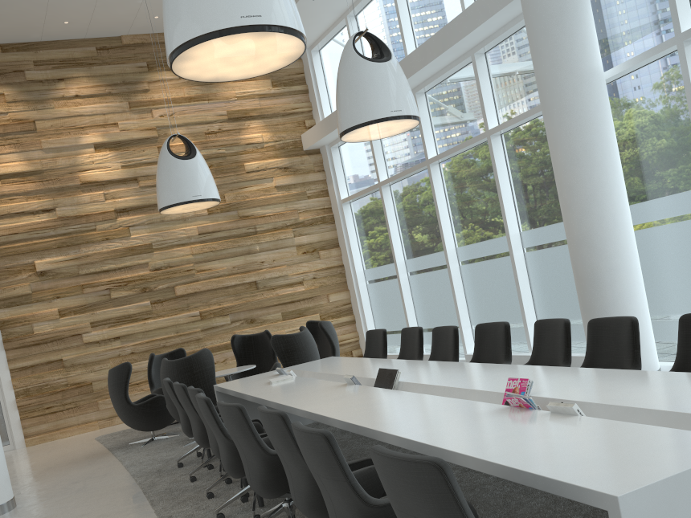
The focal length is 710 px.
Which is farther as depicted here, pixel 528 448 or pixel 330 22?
pixel 330 22

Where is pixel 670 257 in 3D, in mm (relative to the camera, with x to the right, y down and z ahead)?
(3334, -17, 7259)

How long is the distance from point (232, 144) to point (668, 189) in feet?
27.4

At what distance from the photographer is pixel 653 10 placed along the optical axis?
7024 mm

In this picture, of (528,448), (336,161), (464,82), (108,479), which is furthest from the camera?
(336,161)

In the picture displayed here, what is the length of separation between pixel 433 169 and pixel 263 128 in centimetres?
414

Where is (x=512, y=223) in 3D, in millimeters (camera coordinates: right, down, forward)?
(2215, -467, 9475)

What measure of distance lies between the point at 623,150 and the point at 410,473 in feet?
20.8

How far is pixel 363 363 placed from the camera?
7286 mm

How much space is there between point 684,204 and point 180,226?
8.72 meters

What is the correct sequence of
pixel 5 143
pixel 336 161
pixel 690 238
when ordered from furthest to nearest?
pixel 336 161, pixel 5 143, pixel 690 238

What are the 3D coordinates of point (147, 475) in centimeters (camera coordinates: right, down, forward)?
(-210, 229, 746)

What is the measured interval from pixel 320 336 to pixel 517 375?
644cm

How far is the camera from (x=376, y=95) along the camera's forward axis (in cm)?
723

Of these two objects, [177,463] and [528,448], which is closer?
[528,448]

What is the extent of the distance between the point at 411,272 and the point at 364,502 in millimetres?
9394

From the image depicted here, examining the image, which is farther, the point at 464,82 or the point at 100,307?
the point at 100,307

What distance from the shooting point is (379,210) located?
42.2 feet

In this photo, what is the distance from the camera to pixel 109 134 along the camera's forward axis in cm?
1273

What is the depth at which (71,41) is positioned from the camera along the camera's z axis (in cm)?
1274

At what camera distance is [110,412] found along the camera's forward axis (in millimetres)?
12254

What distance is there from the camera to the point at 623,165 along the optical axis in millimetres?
7668

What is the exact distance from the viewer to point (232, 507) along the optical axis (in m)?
5.54
